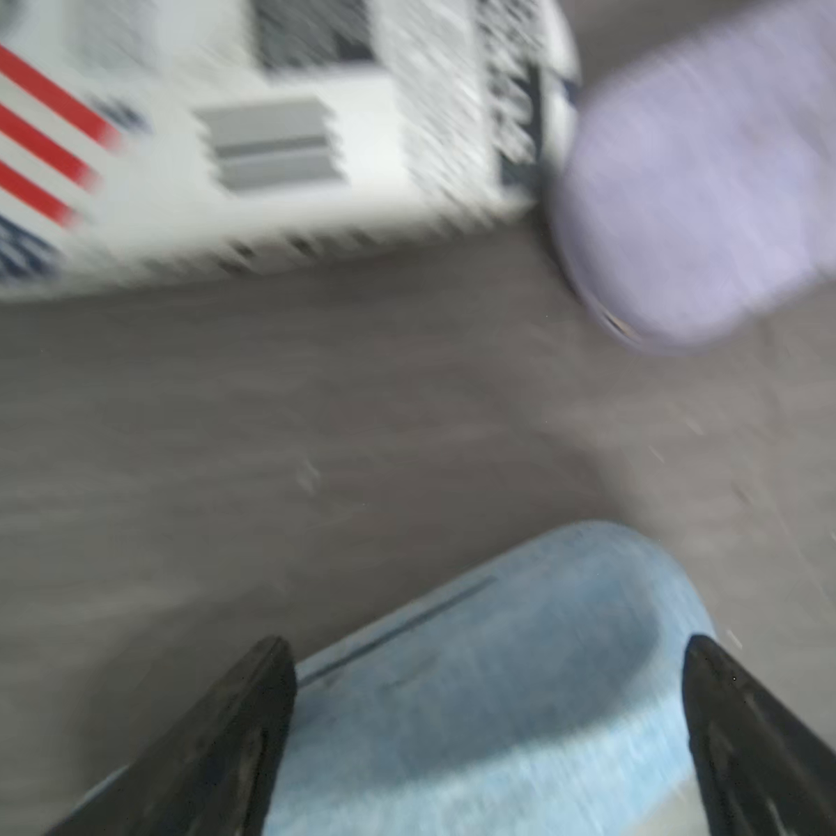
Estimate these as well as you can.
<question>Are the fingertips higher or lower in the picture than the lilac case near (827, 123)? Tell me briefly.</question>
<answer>In the picture, the fingertips appear lower than the lilac case near (827, 123).</answer>
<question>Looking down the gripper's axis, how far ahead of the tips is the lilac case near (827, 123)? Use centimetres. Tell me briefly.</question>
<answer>5.4cm ahead.</answer>
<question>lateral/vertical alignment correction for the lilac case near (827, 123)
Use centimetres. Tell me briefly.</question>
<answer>The move is 7.6cm to the right and 9.3cm up.</answer>
